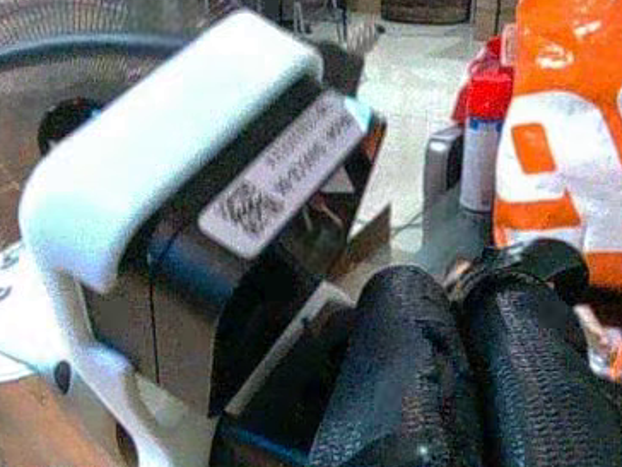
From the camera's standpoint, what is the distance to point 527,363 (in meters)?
0.071

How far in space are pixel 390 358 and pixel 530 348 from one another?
0.016m

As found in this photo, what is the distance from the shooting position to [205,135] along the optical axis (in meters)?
0.086

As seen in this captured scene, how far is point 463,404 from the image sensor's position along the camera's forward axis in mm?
68

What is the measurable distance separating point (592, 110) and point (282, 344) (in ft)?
2.122

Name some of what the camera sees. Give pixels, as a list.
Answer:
- fan (2,57)

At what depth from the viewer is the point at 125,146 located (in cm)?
8.4

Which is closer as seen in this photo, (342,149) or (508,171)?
(342,149)

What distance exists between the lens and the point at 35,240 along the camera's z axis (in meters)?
0.083

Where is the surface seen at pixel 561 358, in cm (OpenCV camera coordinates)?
(2.7, 1.4, 7.3)

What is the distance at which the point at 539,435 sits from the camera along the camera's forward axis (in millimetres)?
62

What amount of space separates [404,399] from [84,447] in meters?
0.134

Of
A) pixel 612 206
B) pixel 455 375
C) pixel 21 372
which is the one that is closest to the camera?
pixel 455 375

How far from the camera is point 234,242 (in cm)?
8.2

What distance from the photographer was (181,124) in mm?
87

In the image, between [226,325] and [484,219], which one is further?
[484,219]

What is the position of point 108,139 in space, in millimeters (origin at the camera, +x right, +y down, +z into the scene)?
(-23, -11, 84)
